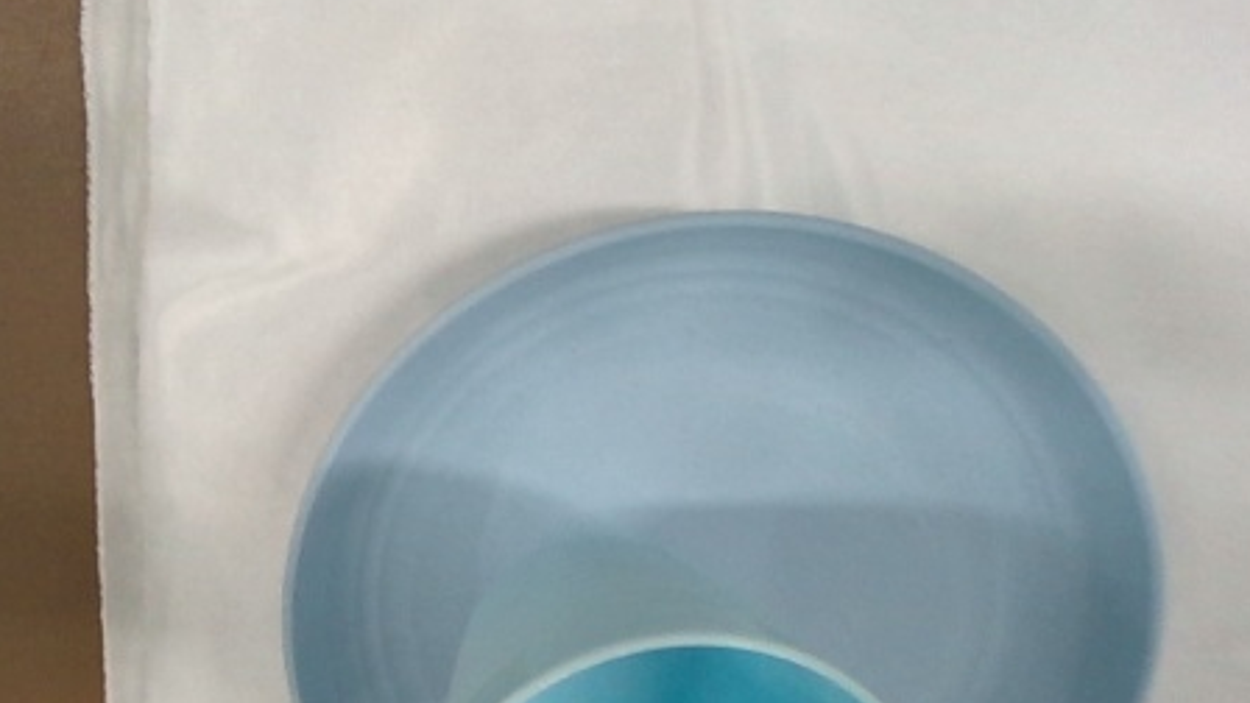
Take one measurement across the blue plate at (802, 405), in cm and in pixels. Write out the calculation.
True size ≈ 20.0 cm
Opposite edges: (321, 468), (1157, 628)
Size in pixels = sqrt((1157 - 321)^2 + (628 - 468)^2) = 851 px
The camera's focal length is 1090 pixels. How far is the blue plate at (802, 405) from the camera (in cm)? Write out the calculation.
Distance = focal length * true size / size in pixels = 1090 * 20.0 / 851 = 25.6 cm
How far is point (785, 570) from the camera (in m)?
0.263
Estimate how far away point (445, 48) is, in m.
0.233
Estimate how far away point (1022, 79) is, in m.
0.227
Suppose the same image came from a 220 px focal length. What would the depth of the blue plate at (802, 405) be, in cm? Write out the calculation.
Distance = focal length * true size / size in pixels = 220 * 20.0 / 851 = 5.2 cm
